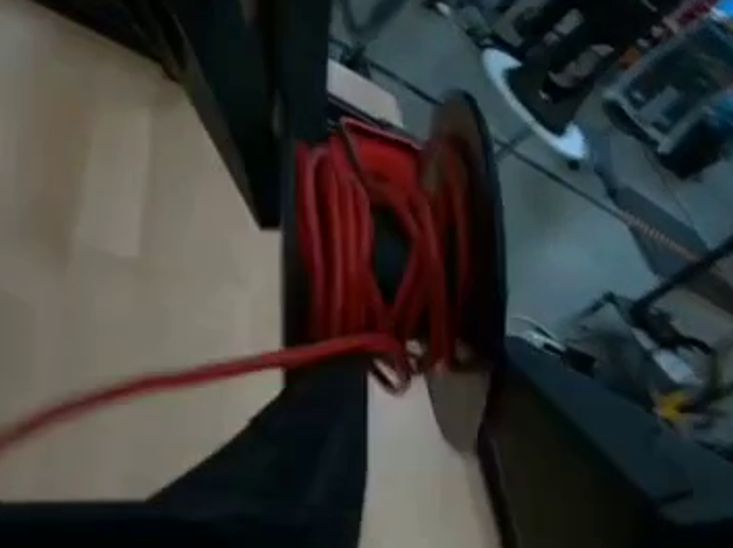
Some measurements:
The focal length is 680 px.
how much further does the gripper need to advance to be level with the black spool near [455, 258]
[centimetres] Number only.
0.9
